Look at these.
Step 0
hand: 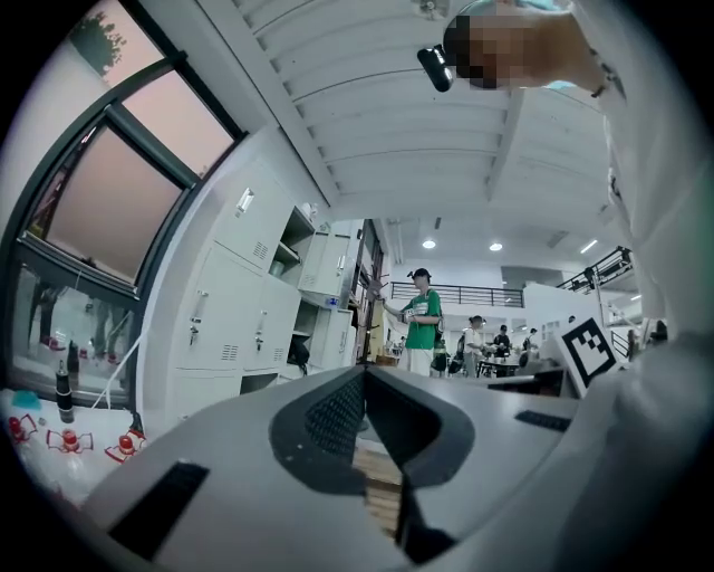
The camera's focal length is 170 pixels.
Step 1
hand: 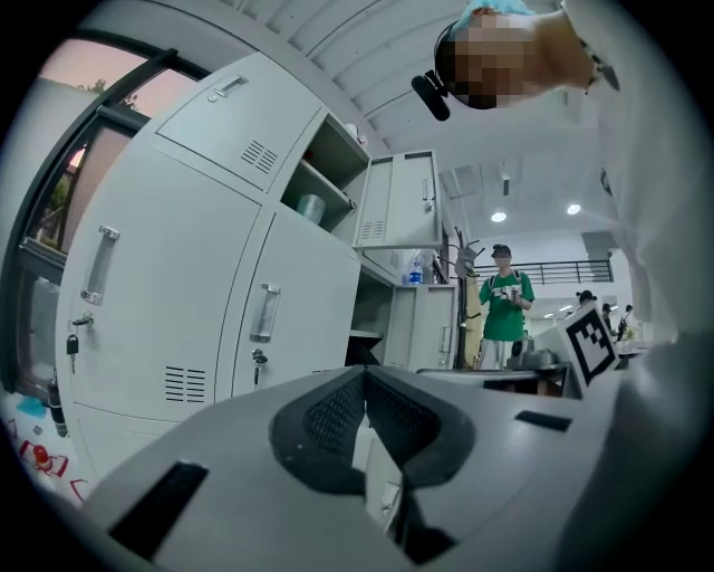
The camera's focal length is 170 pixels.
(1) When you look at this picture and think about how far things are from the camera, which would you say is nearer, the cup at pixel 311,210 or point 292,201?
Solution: the cup at pixel 311,210
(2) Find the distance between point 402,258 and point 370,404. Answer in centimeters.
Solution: 73.3 cm
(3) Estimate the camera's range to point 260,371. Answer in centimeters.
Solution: 27.4 cm
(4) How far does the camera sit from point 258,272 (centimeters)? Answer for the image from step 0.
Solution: 68.3 cm
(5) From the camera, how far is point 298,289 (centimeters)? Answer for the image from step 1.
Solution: 35.3 cm
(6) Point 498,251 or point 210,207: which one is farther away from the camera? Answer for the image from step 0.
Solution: point 498,251
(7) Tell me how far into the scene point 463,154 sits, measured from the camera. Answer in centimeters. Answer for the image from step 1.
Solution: 115.6 cm
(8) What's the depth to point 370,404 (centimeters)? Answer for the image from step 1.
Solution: 9.9 cm
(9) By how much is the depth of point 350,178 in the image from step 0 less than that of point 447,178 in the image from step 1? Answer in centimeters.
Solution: 190.4 cm
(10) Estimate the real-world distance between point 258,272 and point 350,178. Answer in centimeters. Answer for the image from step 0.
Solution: 172.7 cm
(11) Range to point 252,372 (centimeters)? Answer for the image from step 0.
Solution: 64.2 cm
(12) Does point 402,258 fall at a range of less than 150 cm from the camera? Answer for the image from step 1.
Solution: yes
